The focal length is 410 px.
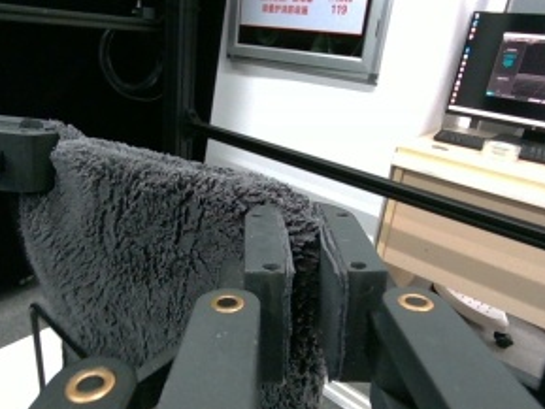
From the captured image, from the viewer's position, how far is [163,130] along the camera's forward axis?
1.512 metres

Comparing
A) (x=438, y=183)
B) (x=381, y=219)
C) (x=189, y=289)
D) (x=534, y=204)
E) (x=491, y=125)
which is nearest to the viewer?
(x=189, y=289)

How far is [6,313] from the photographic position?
57.47 inches

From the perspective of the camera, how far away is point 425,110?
1429 mm

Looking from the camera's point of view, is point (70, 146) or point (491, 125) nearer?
point (70, 146)

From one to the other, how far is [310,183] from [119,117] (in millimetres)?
732

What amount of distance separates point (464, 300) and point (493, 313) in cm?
11.1

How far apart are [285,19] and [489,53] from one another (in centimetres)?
72.3

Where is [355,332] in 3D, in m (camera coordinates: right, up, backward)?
(0.016, -0.025, -0.080)

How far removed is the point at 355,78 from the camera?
4.360 ft

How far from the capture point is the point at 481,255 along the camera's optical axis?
1.264 metres

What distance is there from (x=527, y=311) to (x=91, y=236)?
1375 millimetres

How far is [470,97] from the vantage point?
152.9cm

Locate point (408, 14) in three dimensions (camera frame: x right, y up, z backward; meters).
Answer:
(0.401, 0.564, -1.228)

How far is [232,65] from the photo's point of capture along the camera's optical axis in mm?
1634

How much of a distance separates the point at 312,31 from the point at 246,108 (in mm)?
412

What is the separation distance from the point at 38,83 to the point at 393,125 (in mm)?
1098

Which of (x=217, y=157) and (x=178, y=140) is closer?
(x=178, y=140)

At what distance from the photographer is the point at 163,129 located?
150.8cm

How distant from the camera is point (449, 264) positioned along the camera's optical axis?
1.331 meters

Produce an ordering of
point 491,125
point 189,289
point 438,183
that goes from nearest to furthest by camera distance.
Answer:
point 189,289 → point 438,183 → point 491,125

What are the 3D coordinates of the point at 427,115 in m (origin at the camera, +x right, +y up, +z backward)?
(0.546, 0.314, -1.472)

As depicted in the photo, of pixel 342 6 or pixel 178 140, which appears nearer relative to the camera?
pixel 342 6
